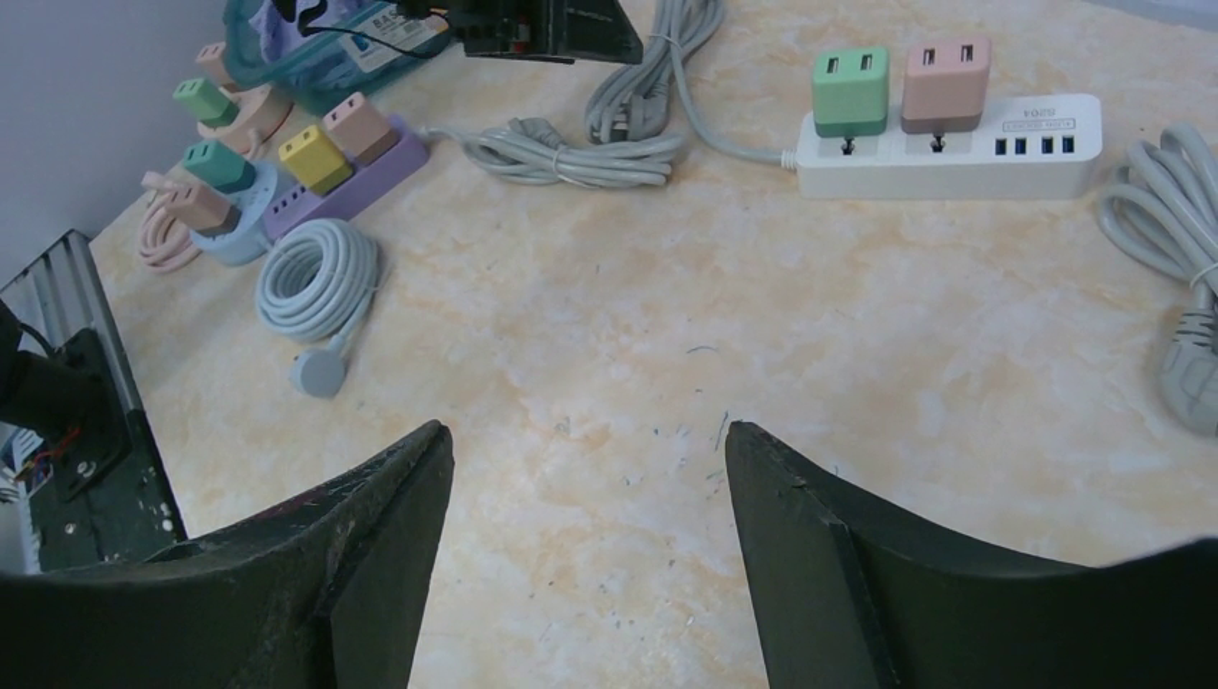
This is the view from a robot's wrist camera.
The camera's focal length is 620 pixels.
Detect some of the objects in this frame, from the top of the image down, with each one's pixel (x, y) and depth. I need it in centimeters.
- blue plastic basket: [318, 73]; 61.4 cm
- green cube plug: [851, 88]; 35.0 cm
- green cube plug: [213, 108]; 66.4 cm
- gray coiled cable: [626, 116]; 47.2 cm
- white power strip: [1050, 147]; 33.5 cm
- yellow cube plug: [310, 157]; 52.3 cm
- green cube plug: [213, 162]; 57.4 cm
- purple power strip: [298, 205]; 56.1 cm
- gray coiled cable: [1159, 207]; 29.1 cm
- gray coiled cable: [319, 280]; 48.3 cm

